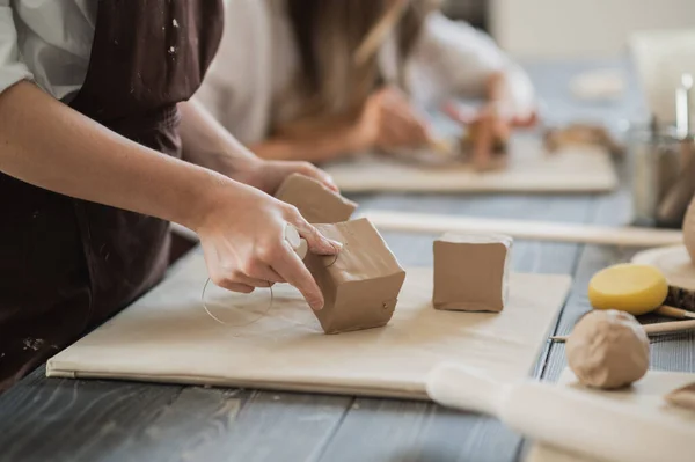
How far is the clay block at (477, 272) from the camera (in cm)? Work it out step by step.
Endpoints: (433, 271), (509, 271)
True size: about 8.5 cm
Size in pixels = 509 - 433 = 76 px
Focal length: about 1030 px
Depth = focal length * true size / size in pixels = 1030 * 8.5 / 76 = 115.2 cm
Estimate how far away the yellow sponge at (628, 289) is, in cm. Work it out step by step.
Endpoints: (588, 285), (667, 292)
True size: about 9.0 cm
Size in pixels = sqrt((667 - 588)^2 + (292 - 285)^2) = 79 px
Depth = focal length * true size / size in pixels = 1030 * 9.0 / 79 = 117.3 cm
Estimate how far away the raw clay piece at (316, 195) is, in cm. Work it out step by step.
Endpoints: (282, 181), (348, 220)
True size: about 9.3 cm
Size in pixels = sqrt((348 - 282)^2 + (220 - 181)^2) = 77 px
Depth = focal length * true size / size in pixels = 1030 * 9.3 / 77 = 124.4 cm
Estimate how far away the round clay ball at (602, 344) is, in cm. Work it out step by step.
Endpoints: (565, 349), (650, 350)
True size: about 7.6 cm
Size in pixels = sqrt((650 - 565)^2 + (350 - 349)^2) = 85 px
Depth = focal length * true size / size in pixels = 1030 * 7.6 / 85 = 92.1 cm
